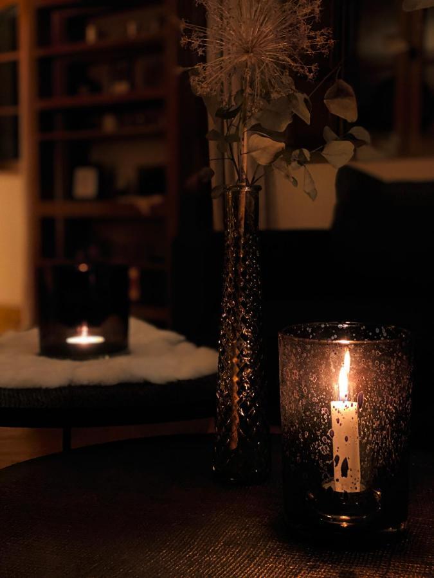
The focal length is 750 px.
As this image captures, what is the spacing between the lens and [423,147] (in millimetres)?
3623

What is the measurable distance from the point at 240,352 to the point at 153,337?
587 millimetres

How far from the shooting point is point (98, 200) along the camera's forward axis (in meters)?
4.52

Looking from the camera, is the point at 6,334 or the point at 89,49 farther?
the point at 89,49

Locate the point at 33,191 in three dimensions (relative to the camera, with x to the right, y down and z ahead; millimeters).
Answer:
(-1139, -610, 4691)

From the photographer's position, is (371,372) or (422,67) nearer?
(371,372)

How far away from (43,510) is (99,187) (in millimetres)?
4143

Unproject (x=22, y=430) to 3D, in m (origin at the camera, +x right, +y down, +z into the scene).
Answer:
(-0.55, 0.40, 2.13)

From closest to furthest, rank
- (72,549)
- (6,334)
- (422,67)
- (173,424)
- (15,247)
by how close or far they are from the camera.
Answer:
(72,549), (6,334), (173,424), (422,67), (15,247)

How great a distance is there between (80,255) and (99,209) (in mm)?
410

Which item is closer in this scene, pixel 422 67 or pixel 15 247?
pixel 422 67

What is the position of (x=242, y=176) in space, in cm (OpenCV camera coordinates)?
(3, -11, 75)

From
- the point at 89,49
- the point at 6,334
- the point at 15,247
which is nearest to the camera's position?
the point at 6,334

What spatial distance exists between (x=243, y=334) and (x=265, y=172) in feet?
0.56

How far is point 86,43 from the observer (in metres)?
4.35

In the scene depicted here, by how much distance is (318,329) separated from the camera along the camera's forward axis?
69 cm

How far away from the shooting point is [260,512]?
653mm

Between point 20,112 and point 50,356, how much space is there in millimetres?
3919

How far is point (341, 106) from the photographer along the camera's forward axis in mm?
754

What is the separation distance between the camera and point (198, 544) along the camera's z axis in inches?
23.0

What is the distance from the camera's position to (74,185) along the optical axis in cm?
469

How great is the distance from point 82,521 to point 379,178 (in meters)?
1.60

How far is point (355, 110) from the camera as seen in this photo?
0.76 m
